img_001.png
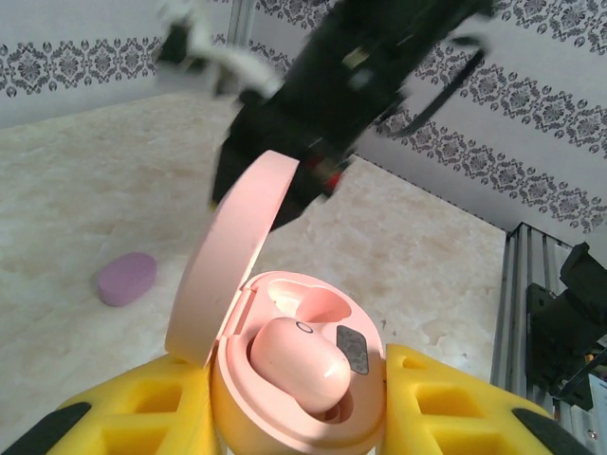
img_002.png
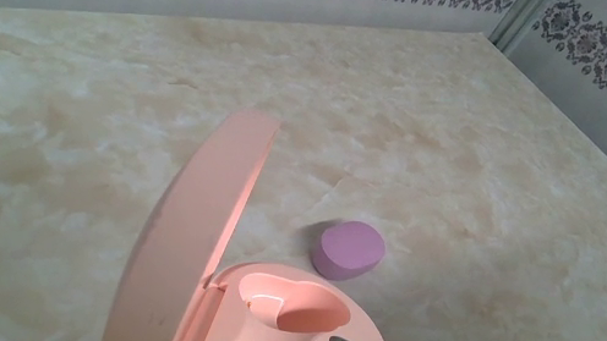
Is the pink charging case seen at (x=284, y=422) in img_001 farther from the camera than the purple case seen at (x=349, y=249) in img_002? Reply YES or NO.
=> NO
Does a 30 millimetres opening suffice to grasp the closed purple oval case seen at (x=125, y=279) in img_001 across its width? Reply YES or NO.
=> NO
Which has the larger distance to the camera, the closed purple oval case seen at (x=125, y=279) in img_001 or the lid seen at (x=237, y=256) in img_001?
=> The closed purple oval case
